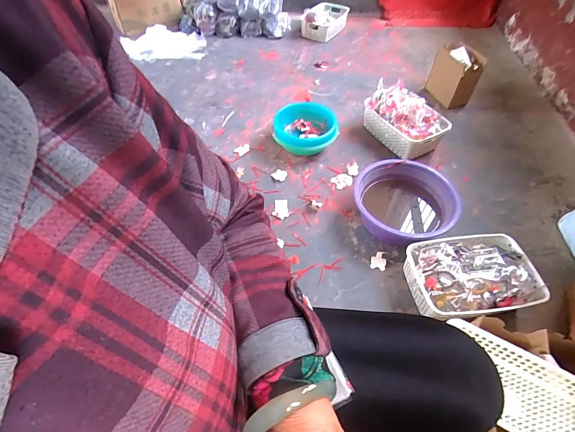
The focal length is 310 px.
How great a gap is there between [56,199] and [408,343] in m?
0.360

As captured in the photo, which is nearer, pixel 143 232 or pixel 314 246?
pixel 143 232

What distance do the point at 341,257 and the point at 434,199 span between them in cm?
35.7

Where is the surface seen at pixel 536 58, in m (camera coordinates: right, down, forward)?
(1.131, -0.716, 1.400)

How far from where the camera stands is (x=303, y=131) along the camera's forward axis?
3.909ft

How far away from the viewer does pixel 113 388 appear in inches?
5.64

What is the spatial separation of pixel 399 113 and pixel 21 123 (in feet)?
3.661

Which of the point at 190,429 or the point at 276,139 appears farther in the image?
the point at 276,139

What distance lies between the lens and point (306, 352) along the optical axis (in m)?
0.232

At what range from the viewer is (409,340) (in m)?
0.356

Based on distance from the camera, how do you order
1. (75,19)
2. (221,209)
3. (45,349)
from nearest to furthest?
1. (45,349)
2. (75,19)
3. (221,209)

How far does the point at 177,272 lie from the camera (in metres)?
0.189

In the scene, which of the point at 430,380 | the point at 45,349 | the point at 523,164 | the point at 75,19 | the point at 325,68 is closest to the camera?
the point at 45,349

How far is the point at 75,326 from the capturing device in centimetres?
13.1

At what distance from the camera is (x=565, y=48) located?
1229 millimetres

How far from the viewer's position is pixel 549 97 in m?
1.314

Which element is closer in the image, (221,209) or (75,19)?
(75,19)

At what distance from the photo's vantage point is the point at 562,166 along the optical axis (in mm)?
1086

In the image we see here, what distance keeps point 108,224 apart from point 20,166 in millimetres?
45

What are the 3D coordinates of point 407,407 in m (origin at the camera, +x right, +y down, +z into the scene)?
(0.129, 0.206, 0.331)

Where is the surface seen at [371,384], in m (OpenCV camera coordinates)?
(0.094, 0.190, 0.346)

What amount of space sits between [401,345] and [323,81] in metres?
1.388

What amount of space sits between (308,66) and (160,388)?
1.700m
